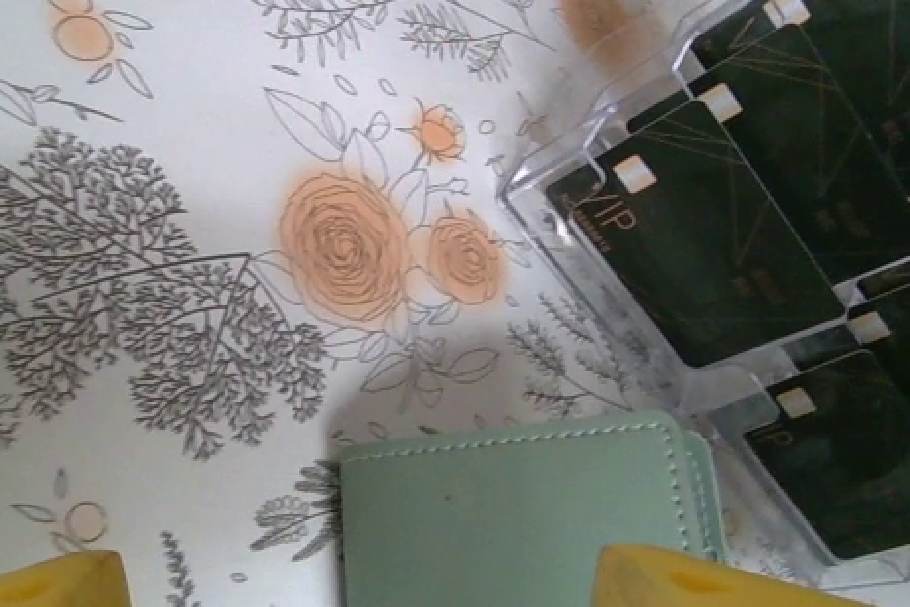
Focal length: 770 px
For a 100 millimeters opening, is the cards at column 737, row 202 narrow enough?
Yes
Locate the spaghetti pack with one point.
Spaghetti pack not visible
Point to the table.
column 107, row 125
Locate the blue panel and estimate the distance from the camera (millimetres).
No blue panel visible
